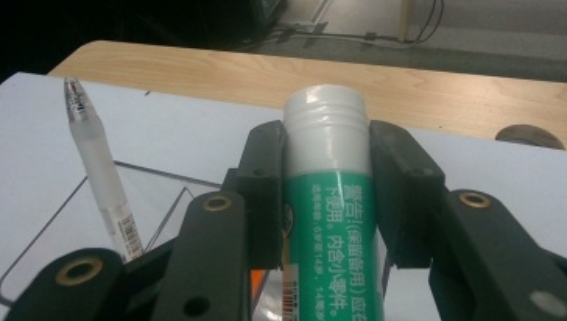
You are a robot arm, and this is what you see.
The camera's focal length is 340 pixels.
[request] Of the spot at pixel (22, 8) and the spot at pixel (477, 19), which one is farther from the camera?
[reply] the spot at pixel (477, 19)
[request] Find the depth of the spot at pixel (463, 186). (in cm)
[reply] 22.6 centimetres
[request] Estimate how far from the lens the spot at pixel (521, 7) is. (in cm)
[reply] 146.5 centimetres
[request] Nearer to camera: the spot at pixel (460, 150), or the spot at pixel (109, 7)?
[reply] the spot at pixel (460, 150)
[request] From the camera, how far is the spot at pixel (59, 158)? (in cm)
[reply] 31.6 centimetres
